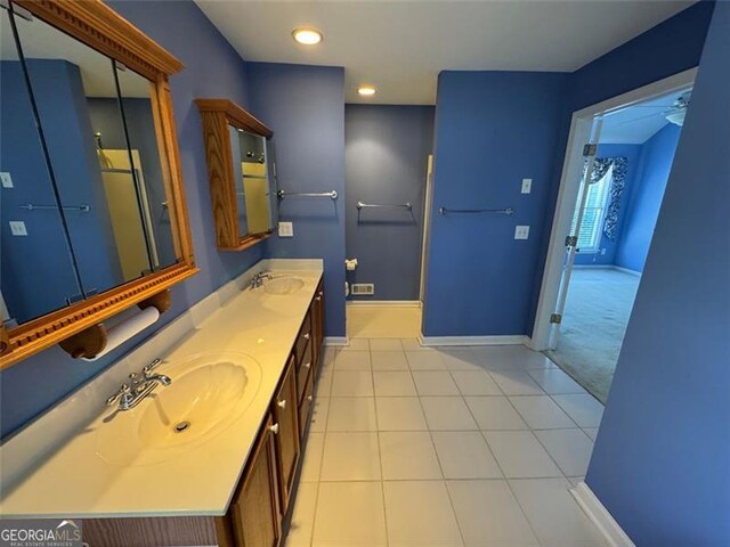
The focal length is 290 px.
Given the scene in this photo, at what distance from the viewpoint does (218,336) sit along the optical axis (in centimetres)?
137

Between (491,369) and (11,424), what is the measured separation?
274cm

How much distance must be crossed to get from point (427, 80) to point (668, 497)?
2.95 metres

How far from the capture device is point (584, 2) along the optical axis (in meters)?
1.48

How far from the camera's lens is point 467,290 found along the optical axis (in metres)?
2.80

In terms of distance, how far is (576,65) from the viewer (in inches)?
87.2

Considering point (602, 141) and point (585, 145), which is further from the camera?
point (602, 141)

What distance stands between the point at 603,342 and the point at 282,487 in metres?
3.39

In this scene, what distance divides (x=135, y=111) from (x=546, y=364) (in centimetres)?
327

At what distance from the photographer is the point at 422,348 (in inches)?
114

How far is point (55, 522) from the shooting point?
2.04 feet

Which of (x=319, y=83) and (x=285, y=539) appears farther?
(x=319, y=83)

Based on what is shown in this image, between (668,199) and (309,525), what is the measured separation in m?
1.99

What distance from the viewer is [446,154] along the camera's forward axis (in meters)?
2.48

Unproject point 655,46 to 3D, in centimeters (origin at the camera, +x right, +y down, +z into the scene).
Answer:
(168, -132, 168)

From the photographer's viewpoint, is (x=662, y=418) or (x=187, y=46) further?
(x=187, y=46)

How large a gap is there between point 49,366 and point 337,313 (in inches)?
84.1

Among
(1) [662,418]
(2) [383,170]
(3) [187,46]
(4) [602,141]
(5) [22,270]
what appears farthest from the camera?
(4) [602,141]

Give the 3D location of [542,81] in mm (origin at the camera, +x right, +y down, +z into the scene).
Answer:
(1449, -1571, 2363)

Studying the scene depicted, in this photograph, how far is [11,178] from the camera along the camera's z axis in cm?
67

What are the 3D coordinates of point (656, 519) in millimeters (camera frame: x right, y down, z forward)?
(1126, 950, 1117)

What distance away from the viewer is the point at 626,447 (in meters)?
1.24

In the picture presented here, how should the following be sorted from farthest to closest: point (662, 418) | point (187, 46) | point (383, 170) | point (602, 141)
point (602, 141), point (383, 170), point (187, 46), point (662, 418)
